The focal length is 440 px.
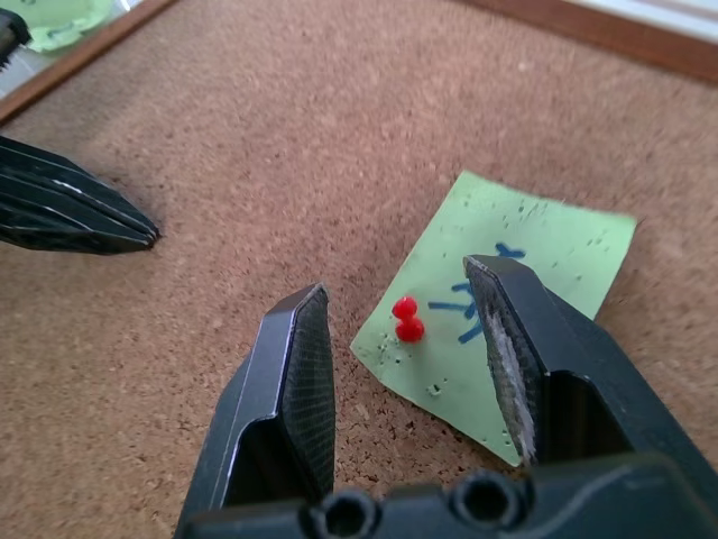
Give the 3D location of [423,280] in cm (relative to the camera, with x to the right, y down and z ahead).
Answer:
(2.1, 0.3, 13.3)

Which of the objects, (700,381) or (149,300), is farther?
(149,300)

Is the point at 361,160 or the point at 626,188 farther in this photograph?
the point at 361,160

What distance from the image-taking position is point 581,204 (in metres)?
0.14

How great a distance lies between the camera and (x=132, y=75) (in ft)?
0.71

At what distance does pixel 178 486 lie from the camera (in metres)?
0.12

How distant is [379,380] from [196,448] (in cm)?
5.4

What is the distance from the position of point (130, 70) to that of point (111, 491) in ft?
0.64

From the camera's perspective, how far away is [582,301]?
0.396ft

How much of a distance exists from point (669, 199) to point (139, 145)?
19.9cm

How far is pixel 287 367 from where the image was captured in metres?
0.07

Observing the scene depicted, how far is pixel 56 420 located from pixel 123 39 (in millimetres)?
202

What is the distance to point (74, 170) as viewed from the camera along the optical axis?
15.6cm

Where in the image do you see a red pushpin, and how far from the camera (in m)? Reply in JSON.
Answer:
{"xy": [406, 320], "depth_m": 0.121}

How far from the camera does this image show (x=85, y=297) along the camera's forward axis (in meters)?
0.15

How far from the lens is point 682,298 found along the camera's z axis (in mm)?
117

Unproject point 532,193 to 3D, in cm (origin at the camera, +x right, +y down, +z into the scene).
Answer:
(5.7, -2.4, 14.1)

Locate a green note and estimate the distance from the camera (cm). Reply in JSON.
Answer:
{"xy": [535, 240], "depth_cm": 13.2}
